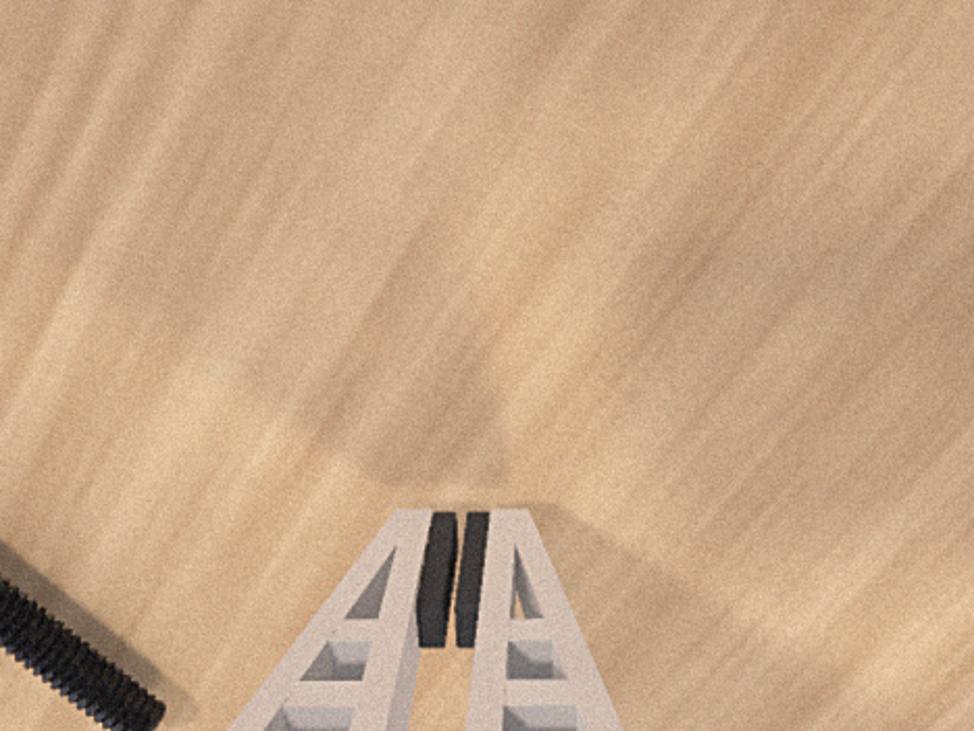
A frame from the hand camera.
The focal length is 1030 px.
Lining up the fingers on the bolt means moving them five centimetres left and one centimetre down.
The displacement from the fingertips to the surface at (623, 342) in the end-effector frame is two centimetres right, two centimetres up and one centimetre forward.
Measured from the fingertips in the gripper frame, the surface at (359, 82) lies one centimetre left, four centimetres up and one centimetre forward.
